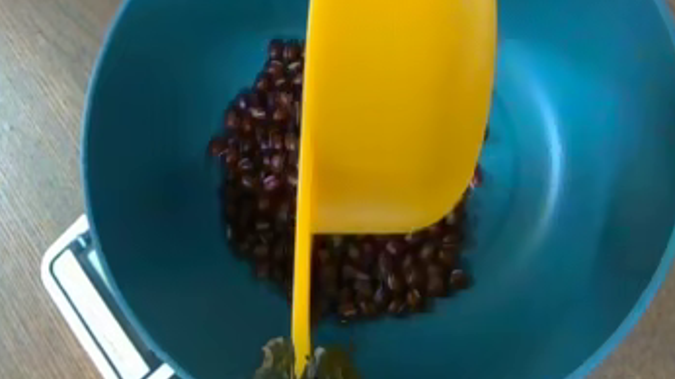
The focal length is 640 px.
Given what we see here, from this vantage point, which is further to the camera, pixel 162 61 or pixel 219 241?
pixel 219 241

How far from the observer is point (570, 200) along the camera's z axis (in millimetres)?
209

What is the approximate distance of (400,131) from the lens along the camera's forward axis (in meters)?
0.107

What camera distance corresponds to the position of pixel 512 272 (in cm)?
21.7

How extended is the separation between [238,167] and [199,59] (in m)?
0.043

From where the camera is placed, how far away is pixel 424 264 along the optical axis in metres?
0.224

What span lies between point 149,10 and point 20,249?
162 mm

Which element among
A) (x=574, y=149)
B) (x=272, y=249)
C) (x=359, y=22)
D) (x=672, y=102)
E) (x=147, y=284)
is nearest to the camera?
(x=359, y=22)

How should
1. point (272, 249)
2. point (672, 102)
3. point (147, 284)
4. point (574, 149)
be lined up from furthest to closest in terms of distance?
point (272, 249) > point (574, 149) > point (147, 284) > point (672, 102)

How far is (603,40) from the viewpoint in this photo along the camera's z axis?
7.33 inches

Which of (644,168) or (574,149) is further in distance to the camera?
(574,149)

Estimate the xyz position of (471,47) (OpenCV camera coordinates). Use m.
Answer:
(0.023, -0.024, 0.107)

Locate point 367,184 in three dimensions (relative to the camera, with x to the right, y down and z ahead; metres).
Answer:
(0.005, -0.001, 0.109)

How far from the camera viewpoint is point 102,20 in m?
0.310

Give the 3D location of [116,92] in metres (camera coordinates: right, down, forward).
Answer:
(-0.070, -0.031, 0.197)

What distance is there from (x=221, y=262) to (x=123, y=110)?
0.063m

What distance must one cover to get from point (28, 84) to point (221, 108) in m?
0.135

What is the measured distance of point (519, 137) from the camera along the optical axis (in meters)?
0.228

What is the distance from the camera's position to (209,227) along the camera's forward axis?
23.1cm

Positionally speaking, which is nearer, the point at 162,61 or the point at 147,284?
the point at 147,284

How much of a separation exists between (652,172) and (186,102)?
0.499 ft

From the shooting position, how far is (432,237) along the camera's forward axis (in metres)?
0.225

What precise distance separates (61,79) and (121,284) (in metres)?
0.172
